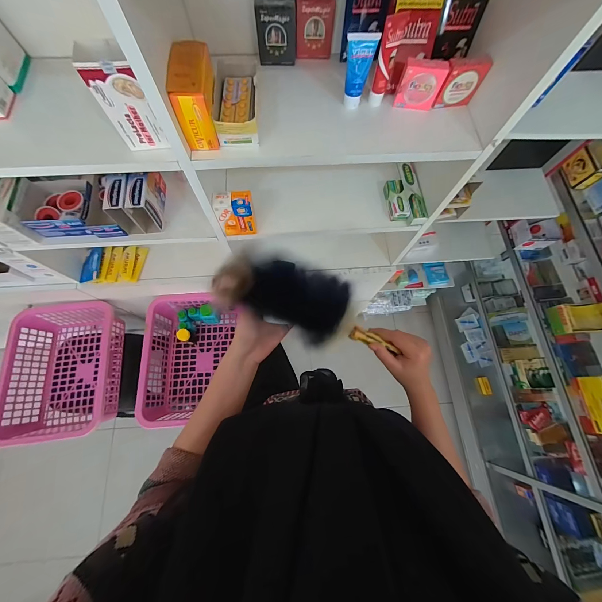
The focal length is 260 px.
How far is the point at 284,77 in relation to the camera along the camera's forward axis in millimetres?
468

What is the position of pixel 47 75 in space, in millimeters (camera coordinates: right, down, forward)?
(-466, -415, 481)

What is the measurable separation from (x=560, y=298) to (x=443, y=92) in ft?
3.682

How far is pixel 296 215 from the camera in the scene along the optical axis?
0.726m

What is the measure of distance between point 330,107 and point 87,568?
2.049 feet

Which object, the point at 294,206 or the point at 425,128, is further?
the point at 294,206

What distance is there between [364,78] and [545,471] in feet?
5.249

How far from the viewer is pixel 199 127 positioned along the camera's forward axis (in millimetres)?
387

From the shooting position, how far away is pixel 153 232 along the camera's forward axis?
63.0 centimetres

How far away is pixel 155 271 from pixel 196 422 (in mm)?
589

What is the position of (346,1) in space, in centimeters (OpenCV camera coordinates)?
(7.5, -49.2, 43.0)

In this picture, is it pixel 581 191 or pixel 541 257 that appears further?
pixel 541 257

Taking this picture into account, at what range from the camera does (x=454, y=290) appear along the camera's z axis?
1381 mm

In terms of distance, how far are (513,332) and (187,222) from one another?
151.9cm

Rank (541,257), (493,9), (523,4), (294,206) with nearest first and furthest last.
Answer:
1. (523,4)
2. (493,9)
3. (294,206)
4. (541,257)

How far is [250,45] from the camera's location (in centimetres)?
48.1

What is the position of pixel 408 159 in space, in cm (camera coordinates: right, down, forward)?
(18.8, -24.8, 45.9)

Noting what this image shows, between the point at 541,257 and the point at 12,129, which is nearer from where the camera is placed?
the point at 12,129

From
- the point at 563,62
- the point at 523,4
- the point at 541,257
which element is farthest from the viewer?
the point at 541,257

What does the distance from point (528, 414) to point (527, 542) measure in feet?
1.779

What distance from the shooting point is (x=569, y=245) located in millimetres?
944

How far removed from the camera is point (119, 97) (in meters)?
0.345

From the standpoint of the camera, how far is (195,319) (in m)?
0.960
